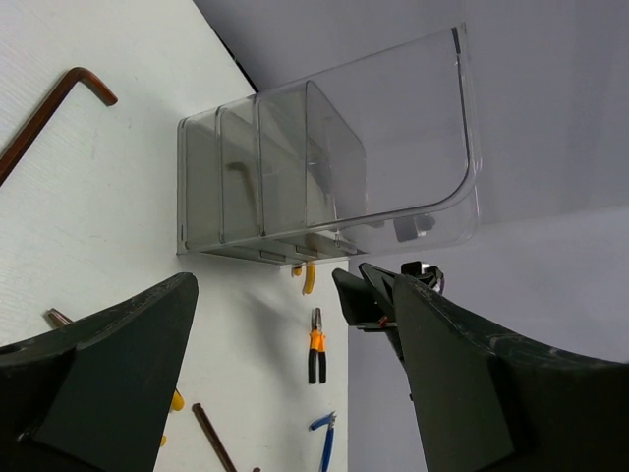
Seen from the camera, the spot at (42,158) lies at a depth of 30.7 cm.
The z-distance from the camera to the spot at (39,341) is 8.3 cm.
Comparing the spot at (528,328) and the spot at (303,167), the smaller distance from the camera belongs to the spot at (303,167).
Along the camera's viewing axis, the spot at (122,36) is 40.4 cm out.
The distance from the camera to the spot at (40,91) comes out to 31.4 cm.
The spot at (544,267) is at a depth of 88.6 cm.
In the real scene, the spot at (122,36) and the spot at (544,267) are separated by 93.2 cm, point to point.
